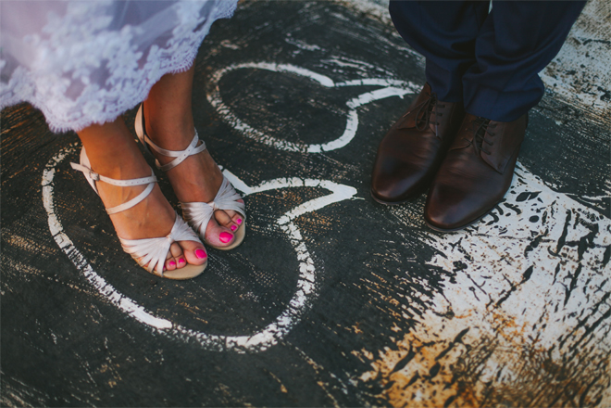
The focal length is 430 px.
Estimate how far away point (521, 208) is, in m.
0.63
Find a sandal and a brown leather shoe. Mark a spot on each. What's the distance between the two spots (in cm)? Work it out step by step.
Sandal: at (197, 209), depth ~ 59.6 cm
Brown leather shoe: at (415, 148), depth ~ 63.5 cm
Difference across the image ~ 32.3 cm
Depth difference = 63.5 - 59.6 = 3.9 cm
Straight-line distance = sqrt(difference across the image**2 + depth difference**2) = sqrt(32.3**2 + 3.9**2) = 32.5 cm
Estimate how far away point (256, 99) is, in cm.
80.1
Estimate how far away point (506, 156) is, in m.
0.61
